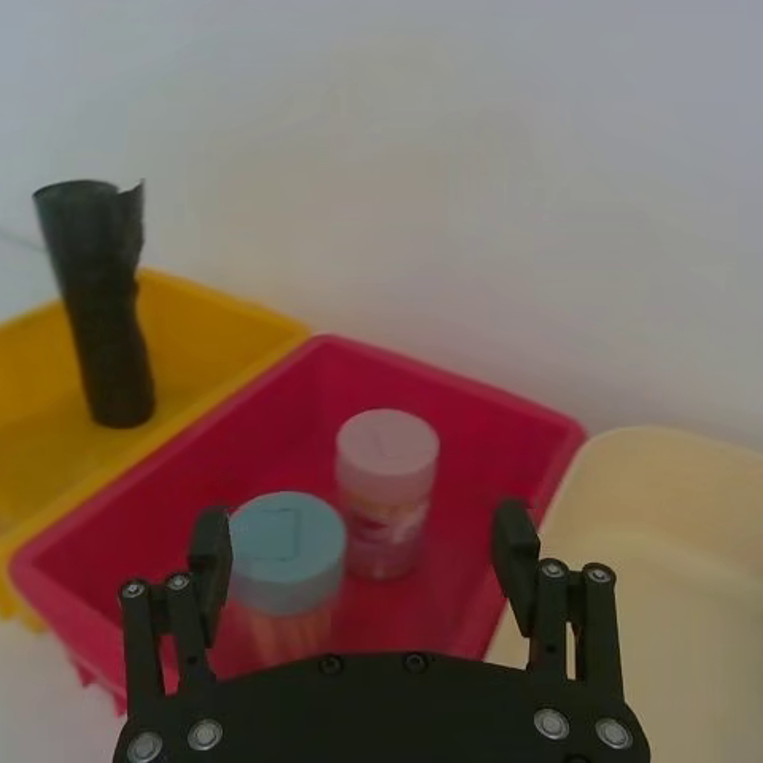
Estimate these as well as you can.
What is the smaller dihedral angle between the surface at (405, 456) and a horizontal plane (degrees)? About 3°
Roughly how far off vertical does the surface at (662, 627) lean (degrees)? About 88°
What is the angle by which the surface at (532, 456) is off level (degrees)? About 86°
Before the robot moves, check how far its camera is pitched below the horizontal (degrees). About 34°
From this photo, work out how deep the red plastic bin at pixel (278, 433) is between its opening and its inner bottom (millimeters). About 70 mm
